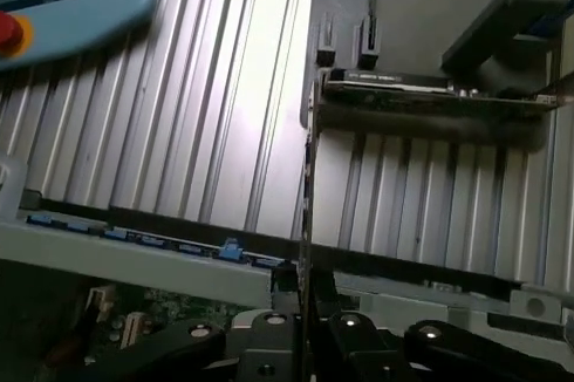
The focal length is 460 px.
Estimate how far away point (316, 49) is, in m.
0.393
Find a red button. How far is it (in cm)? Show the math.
Pixel: (1, 29)
Edges: (1, 12), (1, 47)
Apparent size = 47 - 12 = 35 px
Physical size ≈ 2.8 cm
Distance = focal length · physical size / apparent size = 460 · 2.8 / 35 = 36.8 cm
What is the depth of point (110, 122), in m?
0.399
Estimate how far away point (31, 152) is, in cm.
39.3
